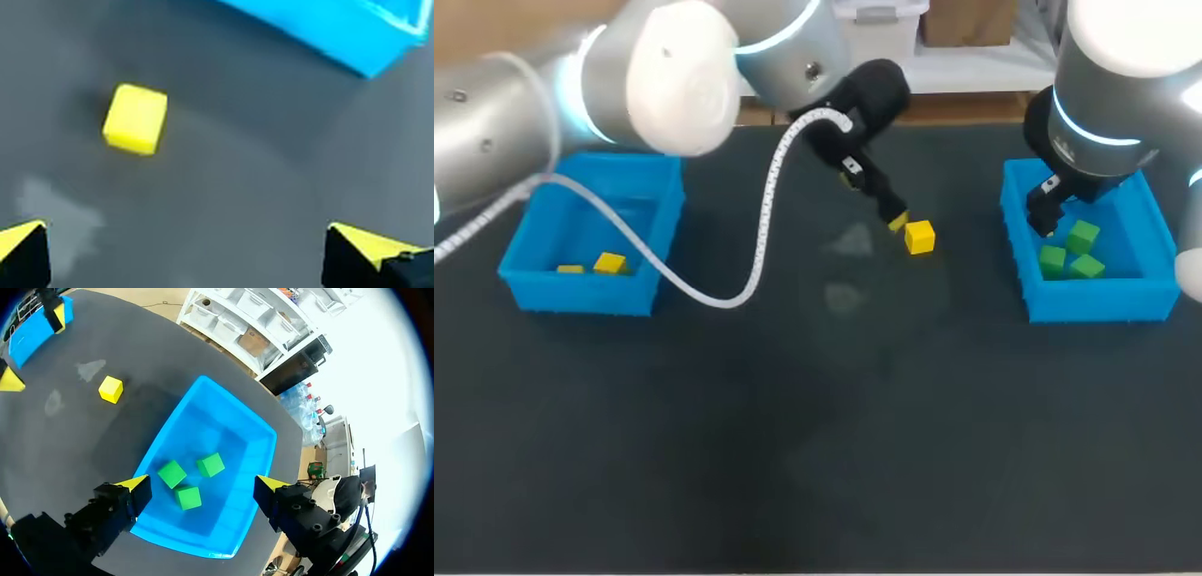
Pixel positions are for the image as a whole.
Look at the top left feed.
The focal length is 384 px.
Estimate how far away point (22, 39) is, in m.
0.273
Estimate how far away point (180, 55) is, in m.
0.276
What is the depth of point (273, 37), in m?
0.289
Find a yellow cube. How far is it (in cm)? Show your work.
Position in the image: (133, 116)
Edges: (107, 113), (162, 126)
Apparent size = √((162 − 107)² + (126 − 113)²) = 57 px
Real size ≈ 3.3 cm
Depth = focal length × real size / apparent size = 384 × 3.3 / 57 = 22.2 cm
